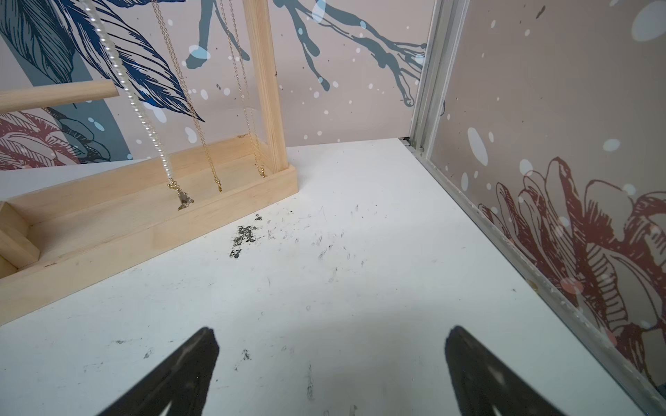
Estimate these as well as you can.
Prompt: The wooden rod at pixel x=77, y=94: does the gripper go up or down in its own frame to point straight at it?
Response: up

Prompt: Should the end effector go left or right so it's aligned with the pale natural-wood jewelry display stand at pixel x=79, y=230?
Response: left

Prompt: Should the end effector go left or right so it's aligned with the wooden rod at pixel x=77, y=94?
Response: left

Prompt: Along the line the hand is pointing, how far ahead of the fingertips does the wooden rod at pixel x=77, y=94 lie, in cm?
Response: 16.6 cm

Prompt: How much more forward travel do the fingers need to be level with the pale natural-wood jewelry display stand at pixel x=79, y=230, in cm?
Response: 17.6 cm

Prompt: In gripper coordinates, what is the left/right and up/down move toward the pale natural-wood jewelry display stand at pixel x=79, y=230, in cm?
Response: 30.9 cm to the left and 6.4 cm down

